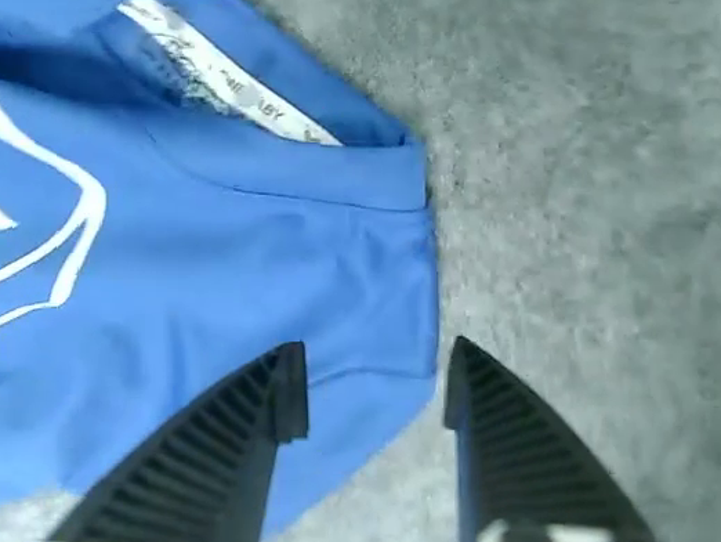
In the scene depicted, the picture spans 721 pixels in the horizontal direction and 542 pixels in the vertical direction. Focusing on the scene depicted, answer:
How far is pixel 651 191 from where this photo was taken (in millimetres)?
181

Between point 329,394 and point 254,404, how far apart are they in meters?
0.09

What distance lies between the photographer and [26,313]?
0.19 meters

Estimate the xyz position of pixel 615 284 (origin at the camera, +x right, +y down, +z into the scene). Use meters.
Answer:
(0.077, 0.004, 0.194)

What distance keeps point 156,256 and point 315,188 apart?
0.05 meters

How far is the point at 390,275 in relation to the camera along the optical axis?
0.19m

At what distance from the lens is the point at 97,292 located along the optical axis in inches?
7.21

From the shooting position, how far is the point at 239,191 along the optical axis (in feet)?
0.57

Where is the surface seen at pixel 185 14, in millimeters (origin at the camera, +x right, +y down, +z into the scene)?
(-44, -65, 155)

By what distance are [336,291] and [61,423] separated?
0.10m

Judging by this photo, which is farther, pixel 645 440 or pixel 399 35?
pixel 645 440

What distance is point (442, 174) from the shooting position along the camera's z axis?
17.4 cm

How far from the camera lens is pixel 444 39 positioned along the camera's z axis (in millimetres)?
156

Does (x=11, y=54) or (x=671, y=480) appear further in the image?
(x=671, y=480)

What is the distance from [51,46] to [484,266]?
0.13 metres

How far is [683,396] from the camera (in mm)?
217

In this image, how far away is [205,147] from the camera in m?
0.17

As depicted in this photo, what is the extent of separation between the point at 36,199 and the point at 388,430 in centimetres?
13.1

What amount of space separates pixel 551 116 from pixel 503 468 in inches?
4.18

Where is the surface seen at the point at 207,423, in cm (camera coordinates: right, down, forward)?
(-2.5, 2.5, 10.5)
